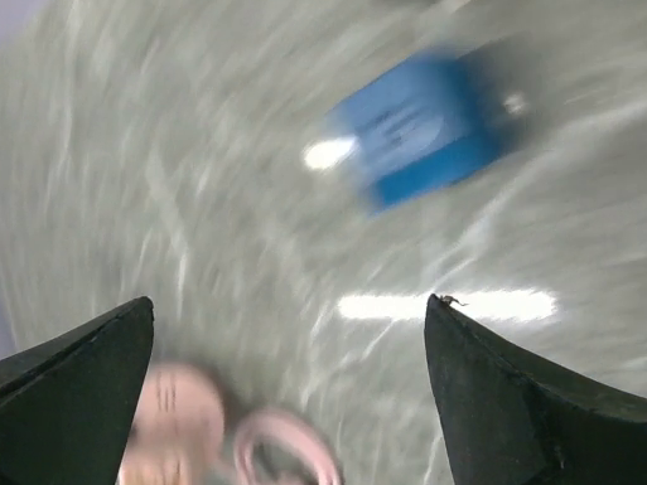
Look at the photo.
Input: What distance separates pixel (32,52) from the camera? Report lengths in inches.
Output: 19.3 inches
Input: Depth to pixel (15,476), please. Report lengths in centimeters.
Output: 7.8 centimeters
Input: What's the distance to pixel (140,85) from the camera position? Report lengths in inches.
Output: 16.2 inches
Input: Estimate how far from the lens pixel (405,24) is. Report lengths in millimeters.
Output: 275 millimeters
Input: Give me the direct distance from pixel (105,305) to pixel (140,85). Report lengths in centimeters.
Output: 26.4 centimeters
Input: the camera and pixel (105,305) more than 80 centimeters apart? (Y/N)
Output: N
